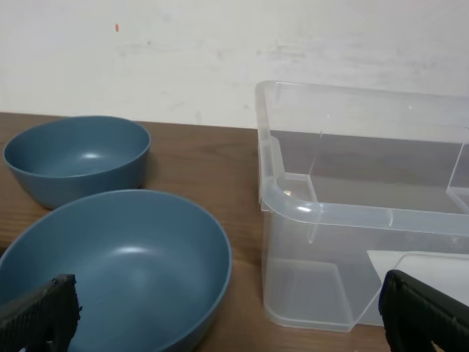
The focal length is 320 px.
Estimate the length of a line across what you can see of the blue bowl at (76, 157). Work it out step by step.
Real size: about 15.7 cm
Edge pixels: (14, 174), (149, 140)
Size in the image = sqrt((149 - 14)^2 + (174 - 140)^2) = 139 px
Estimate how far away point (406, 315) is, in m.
0.085
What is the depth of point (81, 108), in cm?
60.6
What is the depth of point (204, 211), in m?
0.284
